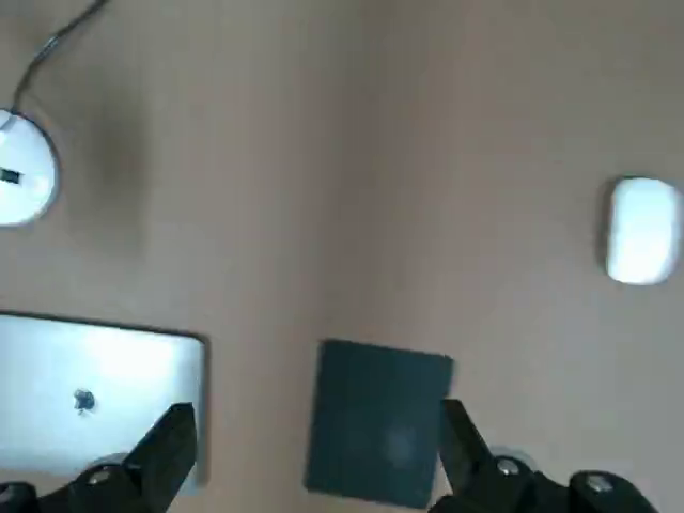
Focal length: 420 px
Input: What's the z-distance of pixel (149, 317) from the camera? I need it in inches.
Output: 20.5 in
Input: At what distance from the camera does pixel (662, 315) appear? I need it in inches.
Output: 18.1 in
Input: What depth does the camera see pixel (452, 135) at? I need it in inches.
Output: 17.9 in
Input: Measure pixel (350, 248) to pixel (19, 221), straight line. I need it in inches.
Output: 16.3 in
